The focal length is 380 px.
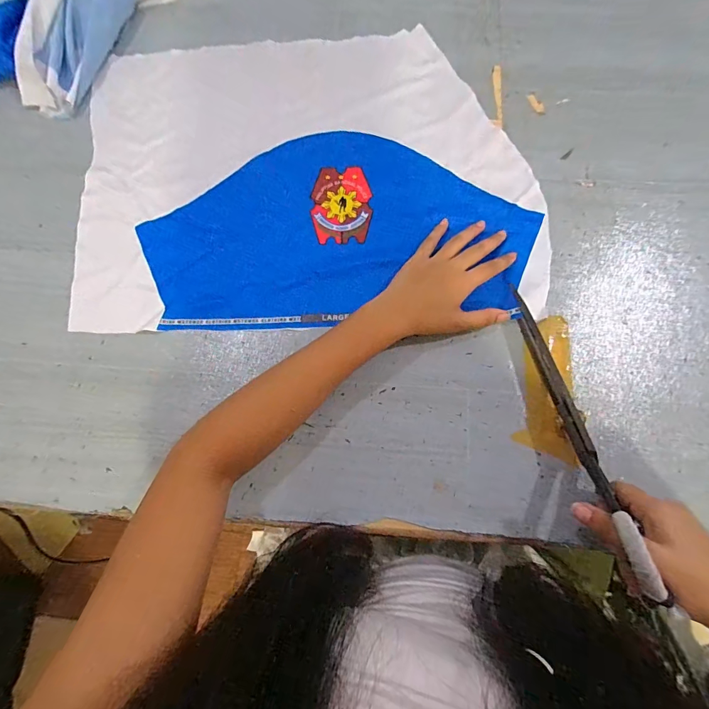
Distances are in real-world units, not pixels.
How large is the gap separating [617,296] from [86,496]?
1.908ft

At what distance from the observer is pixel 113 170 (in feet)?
1.463

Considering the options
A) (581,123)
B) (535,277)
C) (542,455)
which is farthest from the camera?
(581,123)

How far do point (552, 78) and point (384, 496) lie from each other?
531 millimetres

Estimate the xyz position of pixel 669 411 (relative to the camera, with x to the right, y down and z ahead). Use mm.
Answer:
(312, 57, 379)

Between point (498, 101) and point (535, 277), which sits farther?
point (498, 101)

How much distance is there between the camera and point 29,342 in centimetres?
40.5

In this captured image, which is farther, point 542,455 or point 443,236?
point 443,236

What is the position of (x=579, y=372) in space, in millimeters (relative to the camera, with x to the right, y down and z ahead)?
(231, 18, 393)

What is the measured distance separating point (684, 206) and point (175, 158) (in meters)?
0.588

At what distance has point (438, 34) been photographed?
0.498 metres

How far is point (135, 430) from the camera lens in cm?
38.9

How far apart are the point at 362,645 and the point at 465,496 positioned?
18.6cm

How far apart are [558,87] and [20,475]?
731mm

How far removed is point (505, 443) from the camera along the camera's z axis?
376 mm

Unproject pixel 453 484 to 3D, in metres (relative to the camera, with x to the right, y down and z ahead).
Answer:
(0.095, 0.124, 0.368)

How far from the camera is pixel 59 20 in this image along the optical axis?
17.74 inches

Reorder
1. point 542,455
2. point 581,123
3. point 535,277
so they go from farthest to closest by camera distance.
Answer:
1. point 581,123
2. point 535,277
3. point 542,455

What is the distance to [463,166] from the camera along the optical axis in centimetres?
44.1

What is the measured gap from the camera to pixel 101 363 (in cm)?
40.5

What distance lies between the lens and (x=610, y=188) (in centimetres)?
43.5

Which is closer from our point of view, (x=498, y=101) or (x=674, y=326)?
(x=674, y=326)

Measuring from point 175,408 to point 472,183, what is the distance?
40.5 cm
